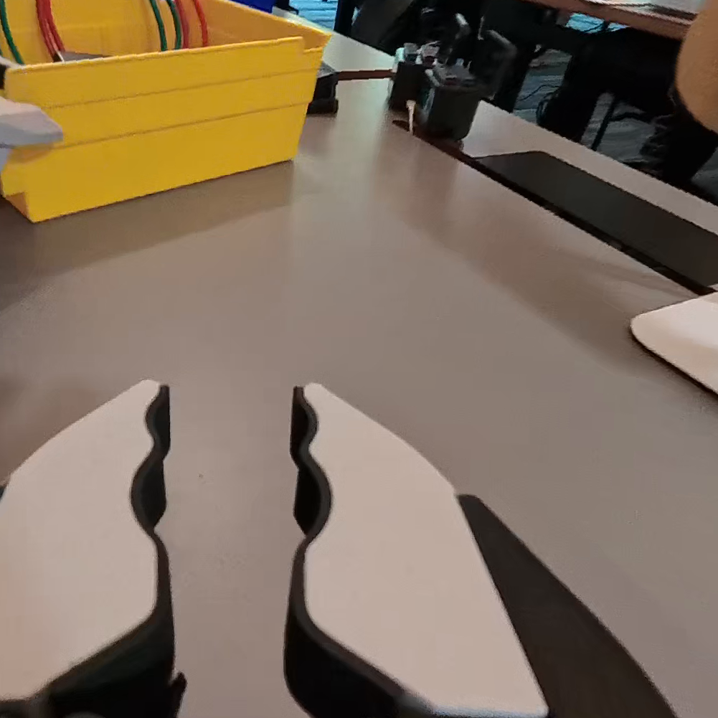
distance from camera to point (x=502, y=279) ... 18 inches
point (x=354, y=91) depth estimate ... 31 inches
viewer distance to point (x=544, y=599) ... 3 inches
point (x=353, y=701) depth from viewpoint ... 3 inches
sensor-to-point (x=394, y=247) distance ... 18 inches
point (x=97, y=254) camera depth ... 15 inches
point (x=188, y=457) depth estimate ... 10 inches
